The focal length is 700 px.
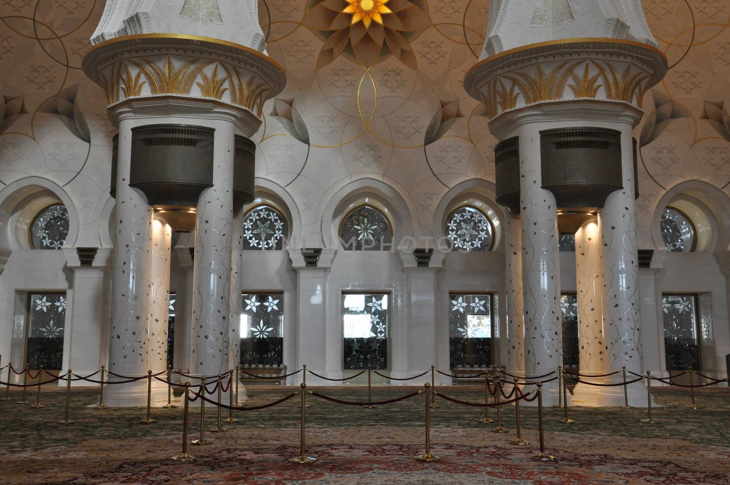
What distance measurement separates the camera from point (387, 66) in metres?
15.5

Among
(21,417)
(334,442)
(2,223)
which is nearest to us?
(334,442)

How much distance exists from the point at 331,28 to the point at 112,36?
6.13 meters

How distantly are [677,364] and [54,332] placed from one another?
13.9m

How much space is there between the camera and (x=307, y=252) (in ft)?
48.5

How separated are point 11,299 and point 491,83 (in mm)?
11001

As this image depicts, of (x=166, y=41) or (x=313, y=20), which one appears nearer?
(x=166, y=41)

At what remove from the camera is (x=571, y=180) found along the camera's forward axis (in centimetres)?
1034

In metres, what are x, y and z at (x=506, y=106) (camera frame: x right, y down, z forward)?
(2.19, -2.12, 10.81)

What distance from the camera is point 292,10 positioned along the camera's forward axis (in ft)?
49.9

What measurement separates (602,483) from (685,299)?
1203 centimetres

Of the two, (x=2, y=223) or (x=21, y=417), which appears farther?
(x=2, y=223)

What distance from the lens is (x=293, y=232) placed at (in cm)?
1498

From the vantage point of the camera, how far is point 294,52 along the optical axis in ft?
50.3

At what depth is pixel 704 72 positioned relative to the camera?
15375 millimetres

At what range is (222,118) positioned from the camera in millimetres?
10453

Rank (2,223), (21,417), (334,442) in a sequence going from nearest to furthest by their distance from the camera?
(334,442) → (21,417) → (2,223)

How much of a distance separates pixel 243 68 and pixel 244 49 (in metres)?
0.36

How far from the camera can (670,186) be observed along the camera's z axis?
15250 mm

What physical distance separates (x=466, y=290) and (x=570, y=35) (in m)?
6.43

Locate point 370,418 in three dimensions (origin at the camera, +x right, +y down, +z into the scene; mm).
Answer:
(67, 2235, 8875)

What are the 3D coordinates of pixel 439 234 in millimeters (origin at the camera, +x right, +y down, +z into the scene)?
(1595, -177, 15000)

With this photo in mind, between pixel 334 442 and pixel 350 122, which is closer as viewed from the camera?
pixel 334 442
